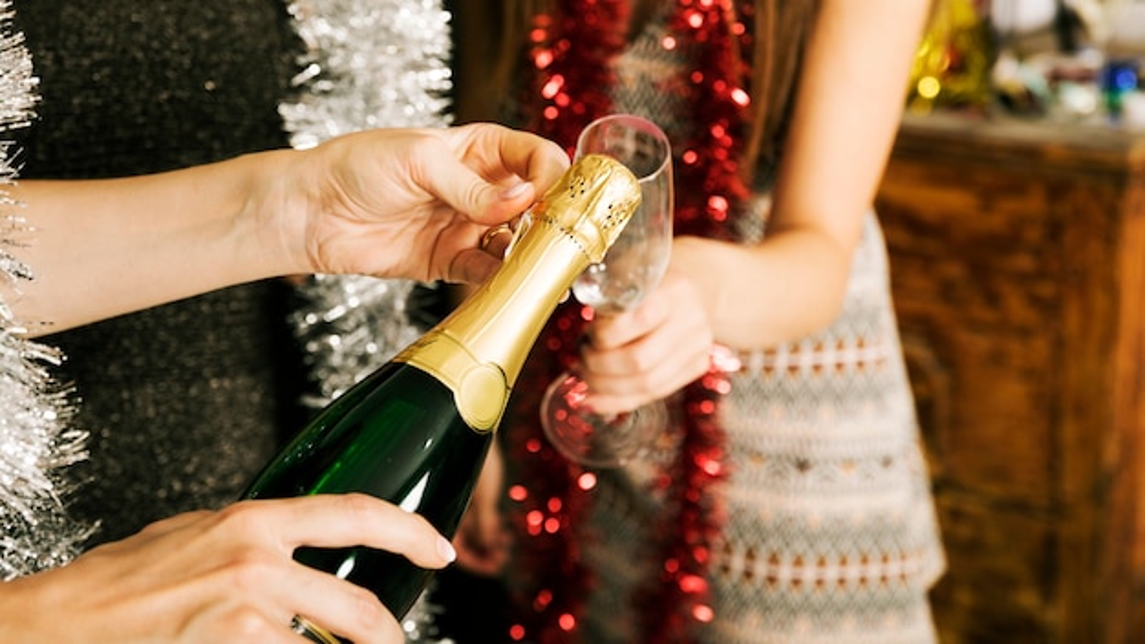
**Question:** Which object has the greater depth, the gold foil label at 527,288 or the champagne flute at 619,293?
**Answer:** The champagne flute, by depth.

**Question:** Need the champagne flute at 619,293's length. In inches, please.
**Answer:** My estimate is 7.3 in.

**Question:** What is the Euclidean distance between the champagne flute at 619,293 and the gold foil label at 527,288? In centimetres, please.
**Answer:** The distance is about 19.7 cm.

